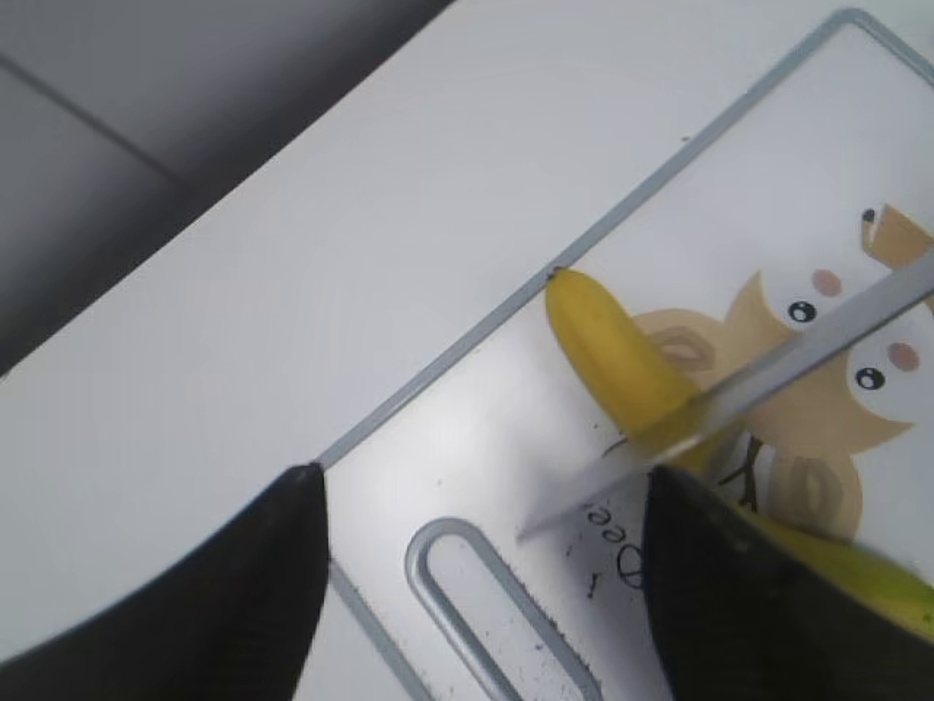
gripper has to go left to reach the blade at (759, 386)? no
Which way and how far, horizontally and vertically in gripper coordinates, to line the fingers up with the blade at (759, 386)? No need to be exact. right by 0.12 m, down by 0.05 m
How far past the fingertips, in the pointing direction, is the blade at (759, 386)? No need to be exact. 0.17 m
